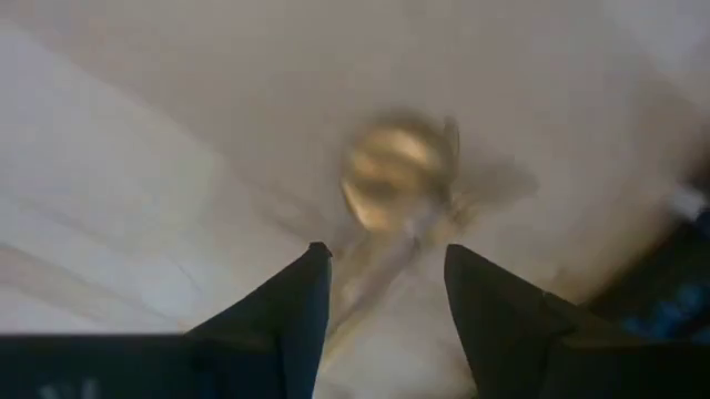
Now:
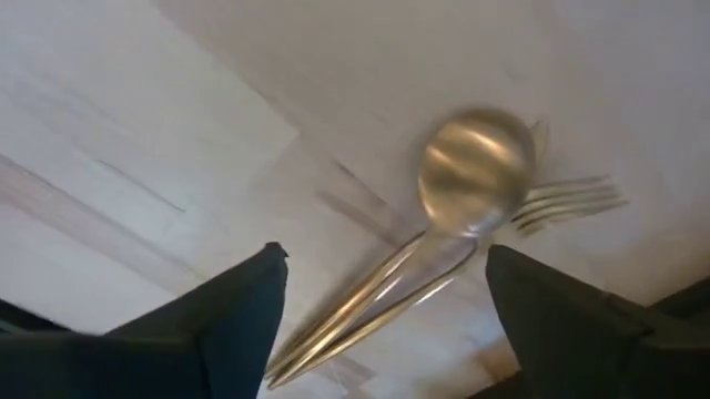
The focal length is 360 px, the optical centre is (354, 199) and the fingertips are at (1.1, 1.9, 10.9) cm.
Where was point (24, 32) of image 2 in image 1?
out of view
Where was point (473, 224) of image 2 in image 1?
[405, 222]
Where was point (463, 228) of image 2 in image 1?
[397, 228]
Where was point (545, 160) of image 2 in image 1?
[461, 153]
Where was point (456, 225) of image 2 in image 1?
[390, 225]
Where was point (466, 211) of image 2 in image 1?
[398, 213]
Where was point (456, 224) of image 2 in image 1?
[390, 224]
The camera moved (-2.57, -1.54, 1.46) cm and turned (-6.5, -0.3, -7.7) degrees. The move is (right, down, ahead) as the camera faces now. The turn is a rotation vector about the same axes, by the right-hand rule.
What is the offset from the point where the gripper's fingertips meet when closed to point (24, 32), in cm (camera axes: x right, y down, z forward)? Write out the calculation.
In image 1: out of view, so can't triangulate
Depth by eye ≈ 12.4 cm
Right of the camera = (x - centre x) × depth / focal length = (24 - 354) × 12.4 / 360 = -11.4 cm
Down from the camera = (y - centre y) × depth / focal length = (32 - 199) × 12.4 / 360 = -5.8 cm
From the fingertips = (right, down, depth) - fingertips = (-11.4, -5.8, 12.4) - (1.1, 1.9, 10.9) = (-12.5, -7.7, 1.5) cm
If I closed now, would that point be between the fingertips? no
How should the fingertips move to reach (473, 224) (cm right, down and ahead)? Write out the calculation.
In image 1: (405, 222)
Lens distortion: small
Corrected for the turn = (405, 222) rotated by (6.5, 0.3, 7.7) degrees = (406, 188)
Parallax in x = 406 - 473 = -67 px
Pixels from centre = 406 - 354 = 52 px
Depth = (focal length × move right - pixels from centre × move ahead) / parallax = (360 × (-2.57) - 52 × 1.46) / (-67) = (-925.2 - 75.92) / (-67) = -1001.12 / (-67) = 14.9 cm
Right of the camera = (x - centre x) × depth / focal length = (473 - 354) × 14.9 / 360 = 4.9 cm
Down from the camera = (y - centre y) × depth / focal length = (224 - 199) × 14.9 / 360 = 1.0 cm
From the fingertips = (right, down, depth) - fingertips = (4.9, 1.0, 14.9) - (1.1, 1.9, 10.9) = (3.8, -0.9, 4.0) cm
If I closed now, would that point be between the fingertips? no
